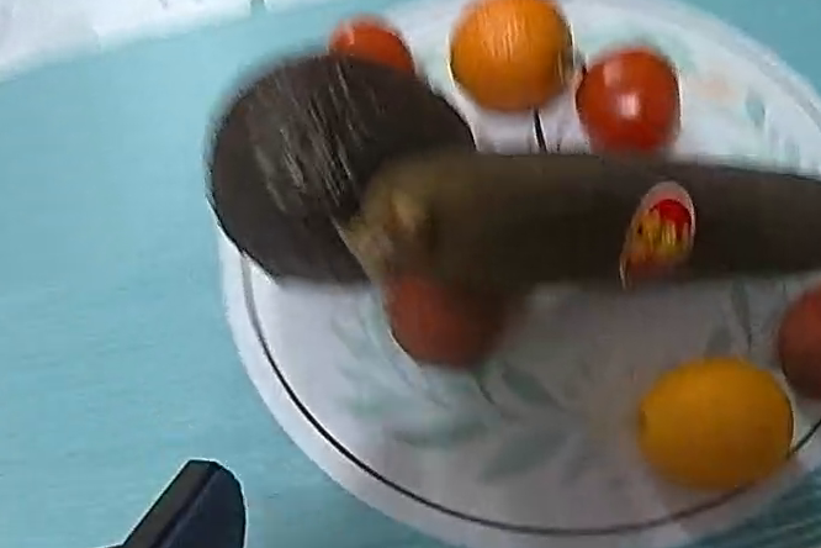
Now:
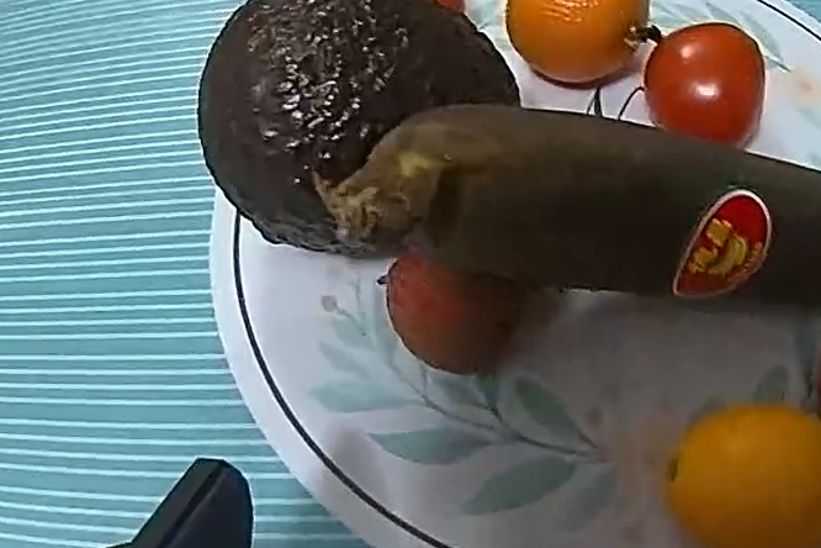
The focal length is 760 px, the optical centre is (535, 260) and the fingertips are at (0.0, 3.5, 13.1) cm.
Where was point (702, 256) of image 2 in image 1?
[640, 245]
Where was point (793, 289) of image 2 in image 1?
[723, 263]
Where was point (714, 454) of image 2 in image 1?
[675, 406]
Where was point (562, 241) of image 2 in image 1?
[528, 251]
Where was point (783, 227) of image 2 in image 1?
[706, 213]
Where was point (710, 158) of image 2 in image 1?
[642, 168]
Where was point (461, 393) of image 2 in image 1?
[458, 385]
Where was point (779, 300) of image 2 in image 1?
[712, 273]
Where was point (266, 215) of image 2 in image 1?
[277, 261]
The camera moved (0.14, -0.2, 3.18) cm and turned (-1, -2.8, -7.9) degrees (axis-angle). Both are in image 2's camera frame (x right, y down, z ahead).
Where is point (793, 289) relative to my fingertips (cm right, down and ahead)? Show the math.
Same point in image 1: (723, 263)
Lens distortion: too large to triangulate
Estimated depth ≈ 15.7 cm
Right of the camera ≈ 5.6 cm
Down from the camera ≈ 0.6 cm
From the fingertips = (right, down, depth) - fingertips = (5.6, 0.6, 15.7) - (0.0, 3.5, 13.1) = (5.6, -2.9, 2.6) cm
Between the fingers? no
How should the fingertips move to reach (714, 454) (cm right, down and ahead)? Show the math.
Same point in image 1: (675, 406)
Lens distortion: too large to triangulate
Estimated depth ≈ 13.3 cm
Right of the camera ≈ 3.3 cm
Down from the camera ≈ 3.5 cm
From the fingertips = (right, down, depth) - fingertips = (3.3, 3.5, 13.3) - (0.0, 3.5, 13.1) = (3.3, 0.0, 0.2) cm
Between the fingers? maybe
